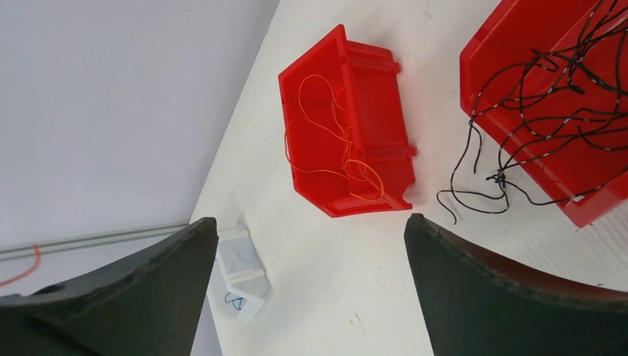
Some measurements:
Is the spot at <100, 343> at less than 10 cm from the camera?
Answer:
yes
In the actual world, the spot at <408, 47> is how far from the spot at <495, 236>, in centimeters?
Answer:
20.1 cm
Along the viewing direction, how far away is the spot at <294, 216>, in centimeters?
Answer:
54.3 cm
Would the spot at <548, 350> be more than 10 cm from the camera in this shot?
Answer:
no
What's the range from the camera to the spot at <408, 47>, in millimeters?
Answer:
343 mm
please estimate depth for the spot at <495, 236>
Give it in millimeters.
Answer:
283 mm
